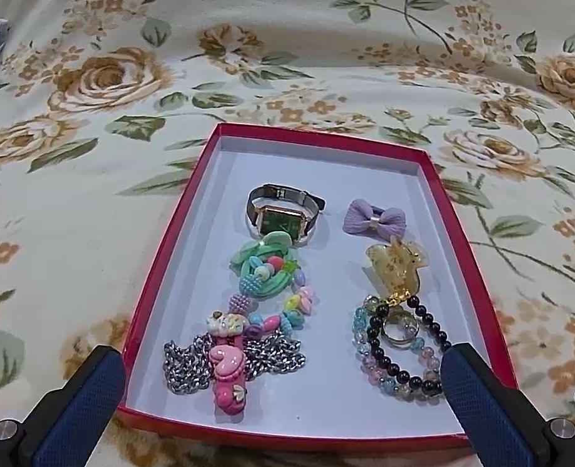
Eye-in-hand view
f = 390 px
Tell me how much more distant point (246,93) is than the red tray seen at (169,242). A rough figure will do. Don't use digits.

Eleven inches.

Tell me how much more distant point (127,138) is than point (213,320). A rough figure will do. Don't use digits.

Eight inches.

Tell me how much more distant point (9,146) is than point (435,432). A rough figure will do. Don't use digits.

Nine inches.

